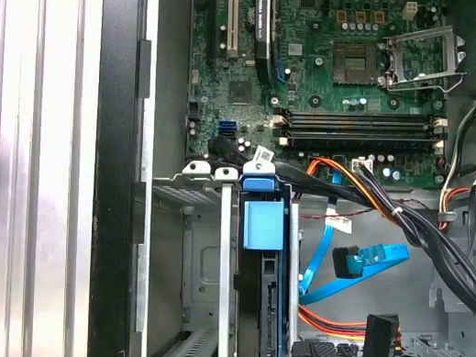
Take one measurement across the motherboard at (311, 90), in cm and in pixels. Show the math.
Real span ≈ 24.1 cm
Opposite edges: (189, 90), (442, 91)
Span in pixels = √((442 - 189)² + (91 - 90)²) = 253 px
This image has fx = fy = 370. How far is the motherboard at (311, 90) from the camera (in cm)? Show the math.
Depth = focal length · real span / span in pixels = 370 · 24.1 / 253 = 35.2 cm
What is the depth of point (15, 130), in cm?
35.9
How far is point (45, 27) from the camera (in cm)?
36.7
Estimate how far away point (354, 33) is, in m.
0.350
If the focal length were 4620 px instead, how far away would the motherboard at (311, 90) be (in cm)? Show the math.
Depth = focal length · real span / span in pixels = 4620 · 24.1 / 253 = 440.1 cm
